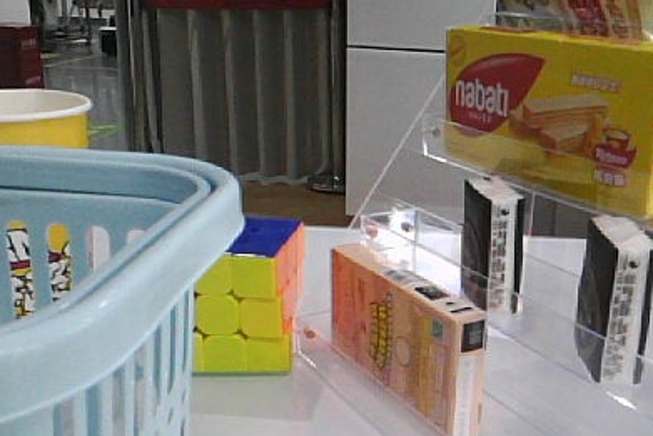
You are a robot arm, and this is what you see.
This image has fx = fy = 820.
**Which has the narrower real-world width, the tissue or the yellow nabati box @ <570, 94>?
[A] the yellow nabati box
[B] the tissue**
B

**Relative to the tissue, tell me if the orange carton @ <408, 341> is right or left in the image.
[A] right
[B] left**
B

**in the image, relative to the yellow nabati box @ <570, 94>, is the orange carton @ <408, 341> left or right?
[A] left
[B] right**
A

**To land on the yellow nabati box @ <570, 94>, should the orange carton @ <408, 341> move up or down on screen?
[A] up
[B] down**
A

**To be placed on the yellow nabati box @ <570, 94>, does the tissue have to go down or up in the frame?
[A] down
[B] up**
B

